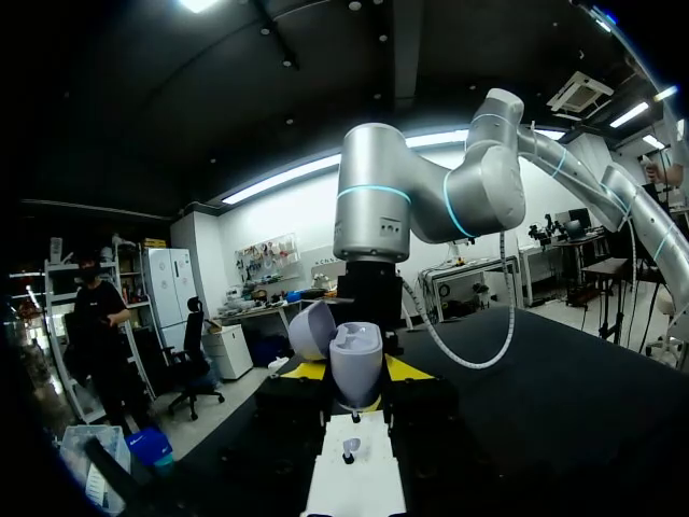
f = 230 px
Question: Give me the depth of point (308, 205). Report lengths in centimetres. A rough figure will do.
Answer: 326 centimetres.

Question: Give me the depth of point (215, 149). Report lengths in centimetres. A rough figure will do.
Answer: 265 centimetres.

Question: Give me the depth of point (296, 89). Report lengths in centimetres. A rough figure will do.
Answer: 211 centimetres.

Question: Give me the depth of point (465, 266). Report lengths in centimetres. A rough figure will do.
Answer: 215 centimetres.

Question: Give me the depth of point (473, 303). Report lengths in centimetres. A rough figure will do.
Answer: 266 centimetres.

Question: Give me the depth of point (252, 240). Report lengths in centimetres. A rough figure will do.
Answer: 341 centimetres.

